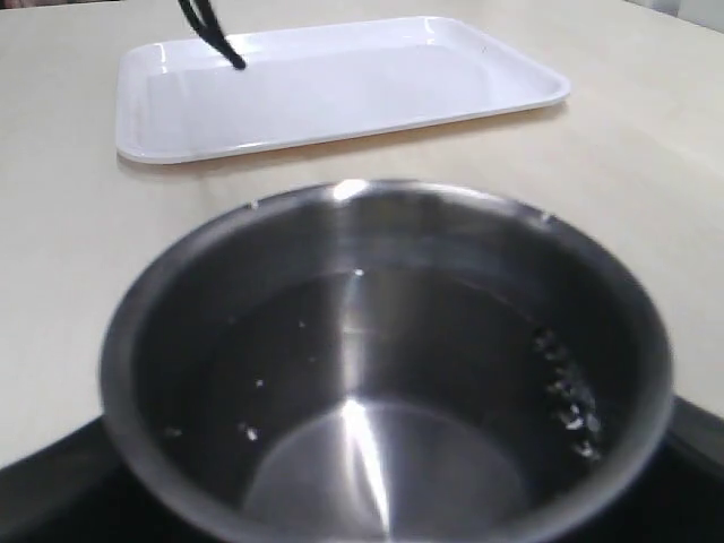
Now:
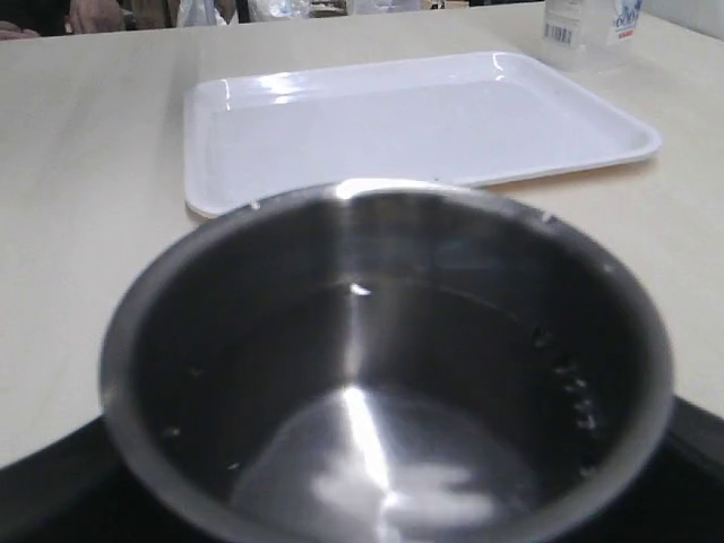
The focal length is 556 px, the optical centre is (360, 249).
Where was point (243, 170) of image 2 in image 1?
[179, 125]
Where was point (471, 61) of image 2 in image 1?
[403, 25]
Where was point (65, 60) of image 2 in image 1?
out of view
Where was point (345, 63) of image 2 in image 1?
[283, 30]
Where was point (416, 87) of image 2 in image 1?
[351, 50]
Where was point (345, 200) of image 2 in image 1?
moved
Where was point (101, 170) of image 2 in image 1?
[37, 129]
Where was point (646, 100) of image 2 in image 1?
[565, 56]
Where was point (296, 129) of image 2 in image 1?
[233, 88]
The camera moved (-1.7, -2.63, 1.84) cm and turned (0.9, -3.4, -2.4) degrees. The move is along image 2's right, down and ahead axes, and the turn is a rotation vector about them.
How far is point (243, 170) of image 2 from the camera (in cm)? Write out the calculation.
Same point in image 1: (179, 125)
Lens distortion: small
With the camera's turn undone = (179, 125) rotated by (-0.9, 3.4, 2.4) degrees = (220, 130)
Disparity in y = 130 - 170 = -40 px
Pixels from centre = 130 - 249 = -119 px
Depth = (focal length * move down - pixels from centre * move ahead) / disparity = (556 * (-2.63) - (-119) * 1.84) / (-40) = (-1462.28 - (-218.96)) / (-40) = -1243.32 / (-40) = 31.1 cm
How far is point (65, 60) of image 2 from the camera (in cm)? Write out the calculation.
Same point in image 1: out of view, so can't triangulate
Depth ~ 48.7 cm
